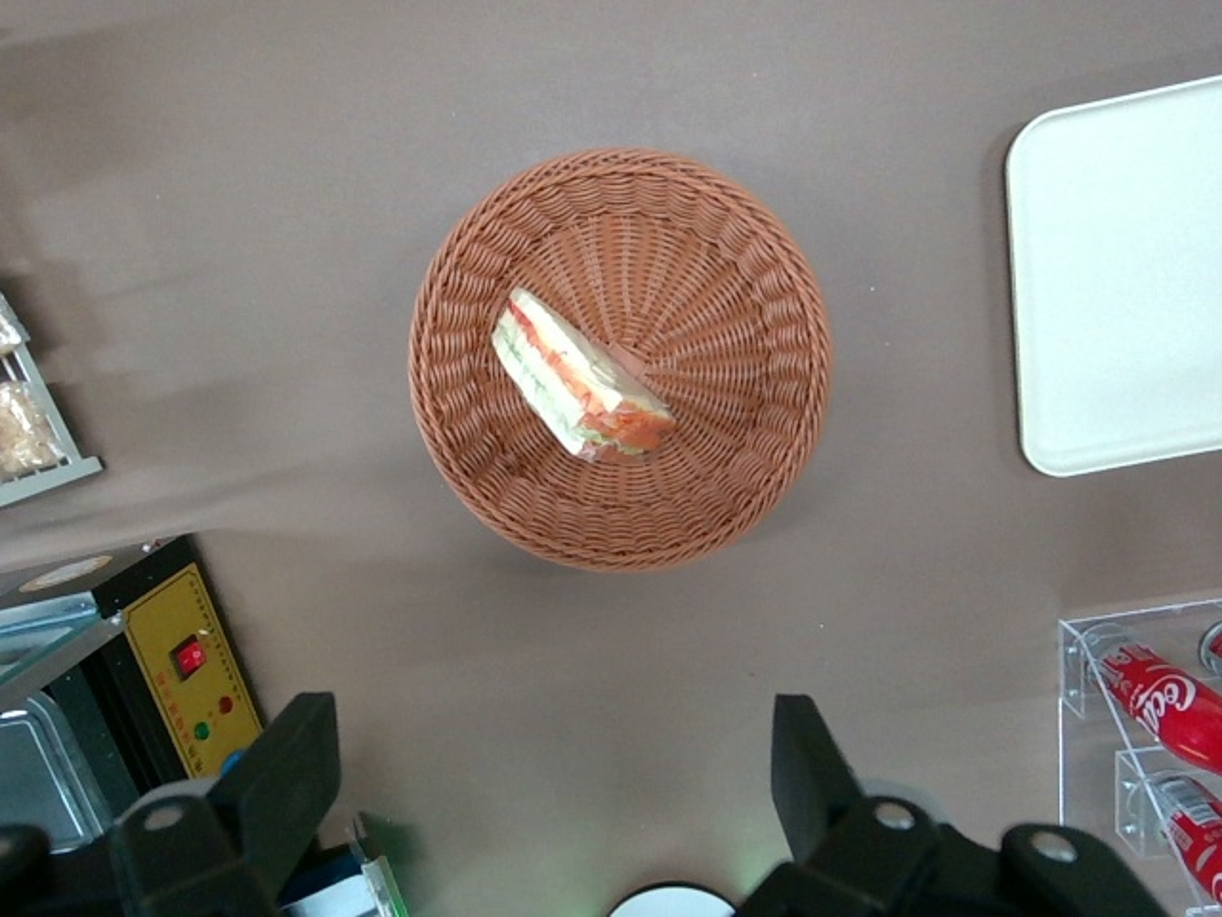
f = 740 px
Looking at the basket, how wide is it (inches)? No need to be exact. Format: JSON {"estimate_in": 11}
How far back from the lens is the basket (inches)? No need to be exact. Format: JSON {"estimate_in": 22}
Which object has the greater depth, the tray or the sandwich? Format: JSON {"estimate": "tray"}
